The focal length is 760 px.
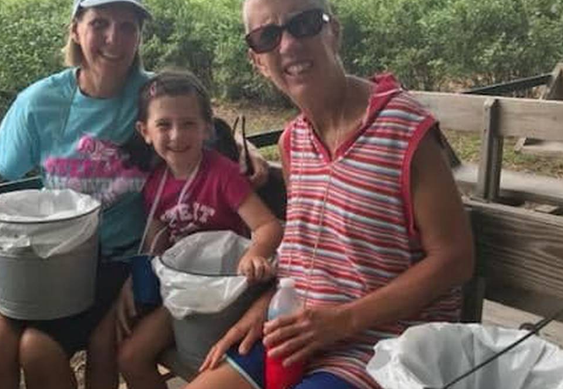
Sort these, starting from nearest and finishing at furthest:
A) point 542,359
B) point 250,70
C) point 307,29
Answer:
point 542,359 < point 307,29 < point 250,70

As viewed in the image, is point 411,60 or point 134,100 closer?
point 134,100

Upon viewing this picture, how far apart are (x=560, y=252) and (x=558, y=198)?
2.49 metres

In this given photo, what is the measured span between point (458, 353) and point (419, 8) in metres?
10.8

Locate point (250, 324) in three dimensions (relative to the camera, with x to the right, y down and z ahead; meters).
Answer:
(-0.08, 0.33, 1.89)

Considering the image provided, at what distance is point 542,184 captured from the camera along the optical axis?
4331mm

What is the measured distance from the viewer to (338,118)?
6.17 feet

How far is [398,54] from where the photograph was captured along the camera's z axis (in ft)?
37.0

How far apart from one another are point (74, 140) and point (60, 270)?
0.49 m

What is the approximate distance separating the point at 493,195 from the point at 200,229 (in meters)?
2.09

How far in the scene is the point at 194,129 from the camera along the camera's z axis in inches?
88.5

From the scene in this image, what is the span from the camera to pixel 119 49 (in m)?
2.32

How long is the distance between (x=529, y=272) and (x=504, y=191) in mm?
2509

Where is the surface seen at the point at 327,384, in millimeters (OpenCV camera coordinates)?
(101, 414, 1641)

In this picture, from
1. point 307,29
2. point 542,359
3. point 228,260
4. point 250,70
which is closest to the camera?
point 542,359

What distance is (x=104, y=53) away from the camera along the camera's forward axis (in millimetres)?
2319

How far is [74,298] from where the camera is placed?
2128 mm

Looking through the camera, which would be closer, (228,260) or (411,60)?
(228,260)

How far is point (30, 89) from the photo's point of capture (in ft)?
7.92

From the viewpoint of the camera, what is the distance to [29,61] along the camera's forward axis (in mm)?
6014

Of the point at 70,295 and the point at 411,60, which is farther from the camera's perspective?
the point at 411,60

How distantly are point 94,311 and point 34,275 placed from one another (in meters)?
0.26

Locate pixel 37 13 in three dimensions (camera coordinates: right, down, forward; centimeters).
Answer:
(-255, -189, 786)
